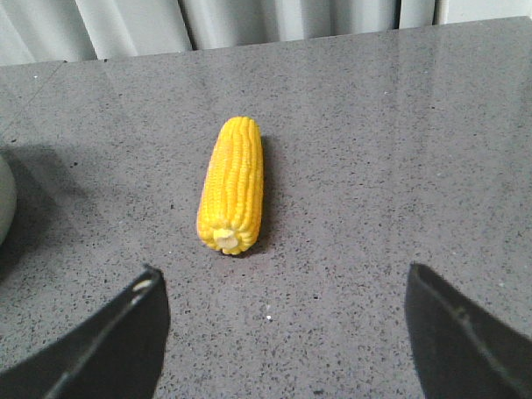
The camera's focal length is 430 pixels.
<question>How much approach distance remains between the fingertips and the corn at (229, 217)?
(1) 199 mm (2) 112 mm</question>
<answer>1</answer>
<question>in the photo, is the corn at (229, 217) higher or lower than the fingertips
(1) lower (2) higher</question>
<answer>2</answer>
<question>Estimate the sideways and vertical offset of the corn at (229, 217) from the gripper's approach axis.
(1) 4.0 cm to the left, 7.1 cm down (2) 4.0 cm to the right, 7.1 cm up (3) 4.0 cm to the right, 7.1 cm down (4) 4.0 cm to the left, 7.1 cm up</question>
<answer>1</answer>
